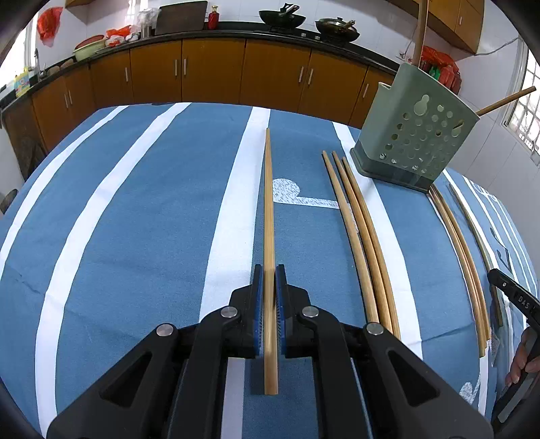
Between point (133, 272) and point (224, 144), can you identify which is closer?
point (133, 272)

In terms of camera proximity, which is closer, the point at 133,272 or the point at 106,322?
the point at 106,322

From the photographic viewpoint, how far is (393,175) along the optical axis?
22.2 centimetres

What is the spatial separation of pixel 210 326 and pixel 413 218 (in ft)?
0.742

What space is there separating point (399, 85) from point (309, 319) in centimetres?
21.1

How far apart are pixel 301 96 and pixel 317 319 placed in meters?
1.349

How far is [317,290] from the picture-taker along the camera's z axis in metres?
0.129

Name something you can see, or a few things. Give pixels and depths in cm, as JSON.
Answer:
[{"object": "sage-green perforated plastic utensil holder", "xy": [419, 134], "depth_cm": 17.2}, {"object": "long pale wooden chopstick", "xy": [269, 216], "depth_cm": 15.5}]

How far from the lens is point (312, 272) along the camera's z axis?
13.7cm

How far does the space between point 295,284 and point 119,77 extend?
5.226 feet

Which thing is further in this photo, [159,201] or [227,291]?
[159,201]

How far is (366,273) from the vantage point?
0.138 m

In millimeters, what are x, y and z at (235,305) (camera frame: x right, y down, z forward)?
(-15, 38, 85)

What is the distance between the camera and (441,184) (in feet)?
0.896

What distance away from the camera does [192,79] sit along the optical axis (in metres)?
1.003

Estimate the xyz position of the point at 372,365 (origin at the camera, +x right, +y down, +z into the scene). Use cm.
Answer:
(3.3, 4.7, 4.8)

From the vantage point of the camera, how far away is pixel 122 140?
20.3 cm

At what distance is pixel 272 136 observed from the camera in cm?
24.4
